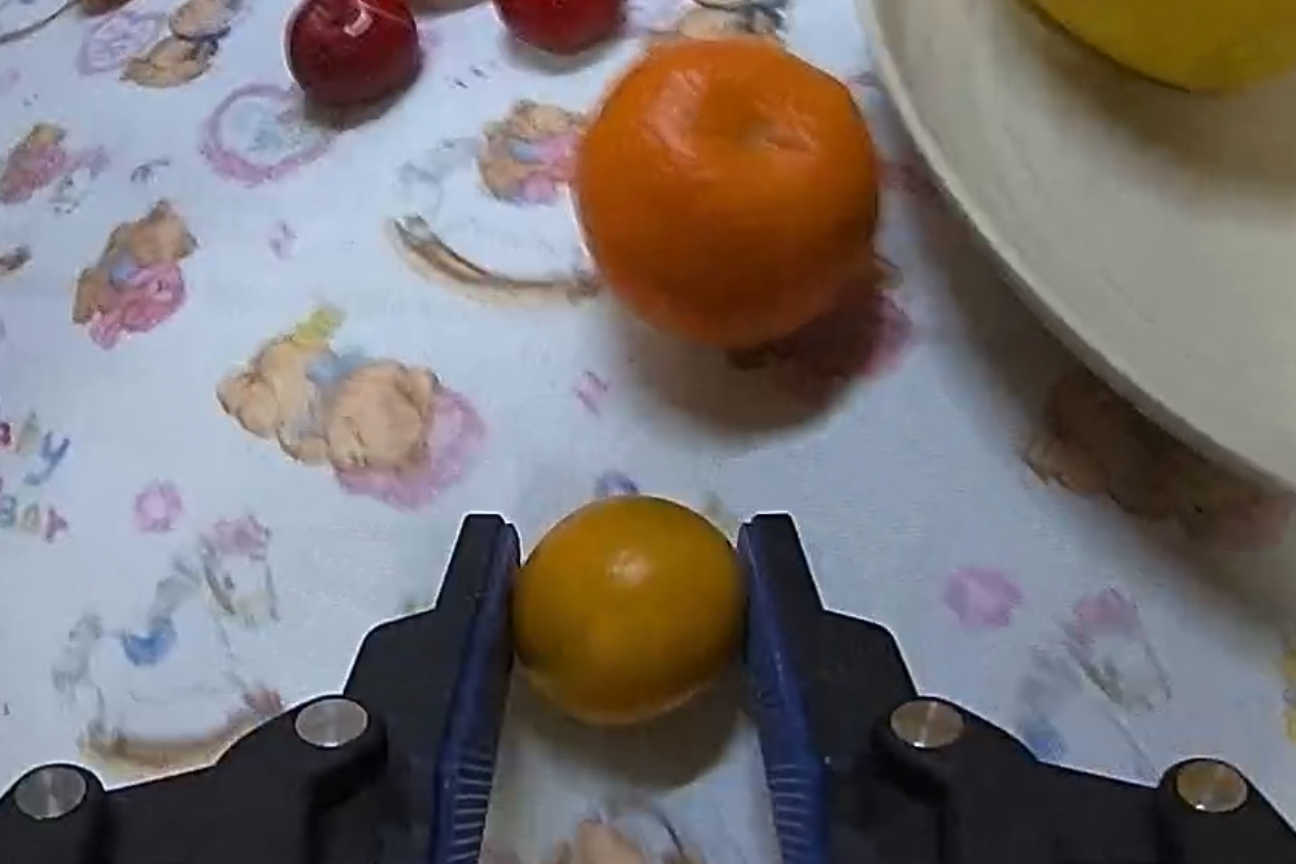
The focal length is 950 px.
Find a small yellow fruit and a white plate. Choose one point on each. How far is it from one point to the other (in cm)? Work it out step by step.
Small yellow fruit: pixel (630, 604), depth ~ 10.3 cm
White plate: pixel (1267, 262), depth ~ 13.6 cm
Difference in the image plane ~ 11.6 cm
Depth difference = 13.6 - 10.3 = 3.3 cm
Distance = sqrt(difference in the image plane**2 + depth difference**2) = sqrt(11.6**2 + 3.3**2) = 12.1 cm
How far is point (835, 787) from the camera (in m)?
0.073
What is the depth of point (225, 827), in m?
0.062
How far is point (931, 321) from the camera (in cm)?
14.5
